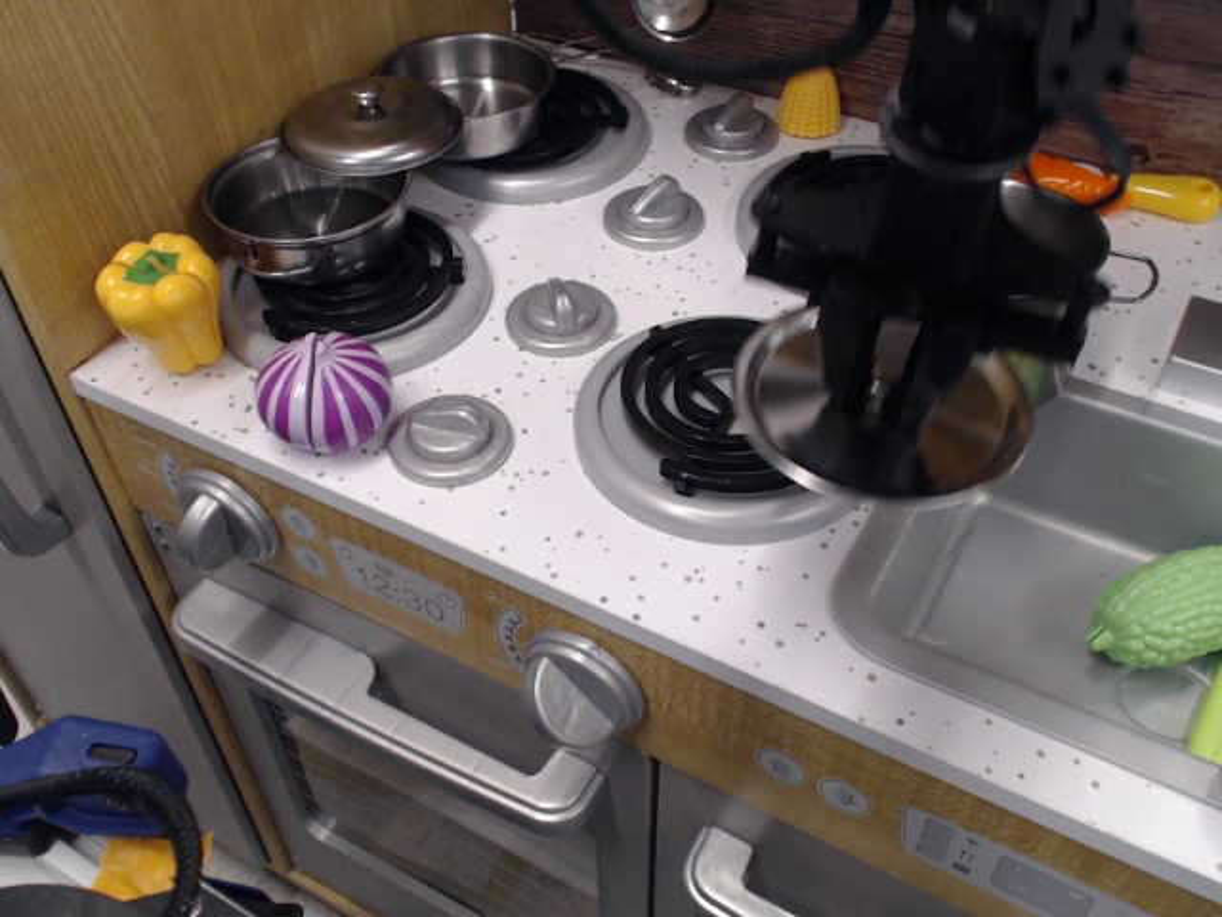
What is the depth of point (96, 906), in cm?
25.7
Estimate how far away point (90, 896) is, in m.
0.258
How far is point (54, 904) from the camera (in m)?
0.257
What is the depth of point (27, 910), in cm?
25.7
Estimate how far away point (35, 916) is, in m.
0.256
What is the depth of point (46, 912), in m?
0.256
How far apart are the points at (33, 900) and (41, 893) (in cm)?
0.2
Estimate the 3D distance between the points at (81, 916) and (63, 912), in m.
0.004
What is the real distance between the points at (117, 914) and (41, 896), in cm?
1.9
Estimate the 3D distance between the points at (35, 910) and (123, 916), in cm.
2.0
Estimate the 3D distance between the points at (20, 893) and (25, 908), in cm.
0.4
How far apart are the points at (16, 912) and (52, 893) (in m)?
0.008
